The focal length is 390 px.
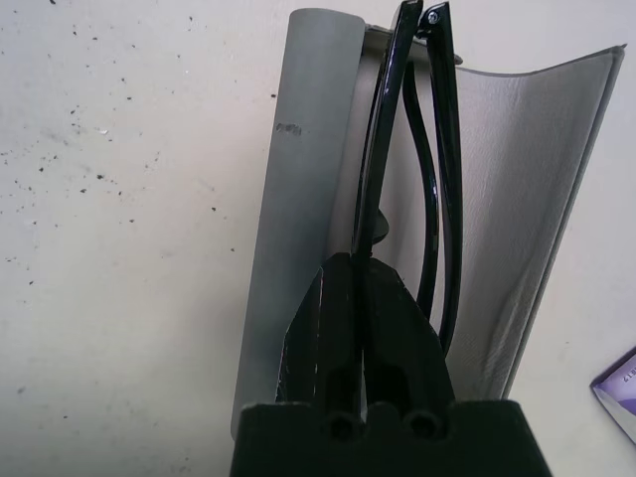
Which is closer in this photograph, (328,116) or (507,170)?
(328,116)

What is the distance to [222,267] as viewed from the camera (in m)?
0.148

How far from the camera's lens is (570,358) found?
0.185 m

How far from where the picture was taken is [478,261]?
0.142 m

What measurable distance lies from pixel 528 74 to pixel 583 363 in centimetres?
14.0

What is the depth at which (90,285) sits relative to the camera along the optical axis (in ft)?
0.465

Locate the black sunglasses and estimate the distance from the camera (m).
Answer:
(450,151), 0.125 m

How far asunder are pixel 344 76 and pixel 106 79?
77 mm

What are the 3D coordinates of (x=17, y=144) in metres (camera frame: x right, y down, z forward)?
(-0.098, -0.030, 0.126)

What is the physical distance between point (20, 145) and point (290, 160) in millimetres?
90

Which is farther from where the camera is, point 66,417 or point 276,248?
point 66,417

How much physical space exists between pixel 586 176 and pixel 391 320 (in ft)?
0.415

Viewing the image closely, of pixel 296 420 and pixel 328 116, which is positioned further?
pixel 328 116

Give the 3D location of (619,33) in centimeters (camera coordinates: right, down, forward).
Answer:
(11.5, -7.7, 14.7)

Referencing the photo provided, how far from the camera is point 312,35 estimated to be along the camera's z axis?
111 mm

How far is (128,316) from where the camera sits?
14.7 centimetres

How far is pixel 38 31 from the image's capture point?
0.390ft

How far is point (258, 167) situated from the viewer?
0.140 metres
